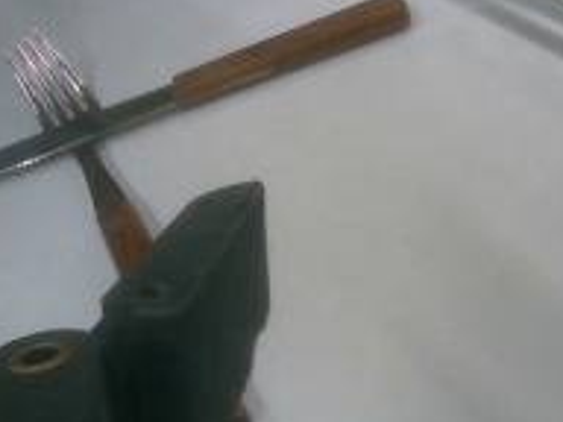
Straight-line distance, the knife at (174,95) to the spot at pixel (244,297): 18.6 centimeters.
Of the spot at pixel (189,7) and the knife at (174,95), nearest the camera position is the knife at (174,95).
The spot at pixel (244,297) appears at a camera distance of 9.0 centimeters.
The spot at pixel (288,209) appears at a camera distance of 22.1 centimeters.
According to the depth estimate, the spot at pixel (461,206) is 19.8 centimeters from the camera.
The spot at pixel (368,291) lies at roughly 19.4 centimeters from the camera.
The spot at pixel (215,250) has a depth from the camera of 8.2 centimeters.
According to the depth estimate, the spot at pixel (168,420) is 7.3 centimeters from the camera.
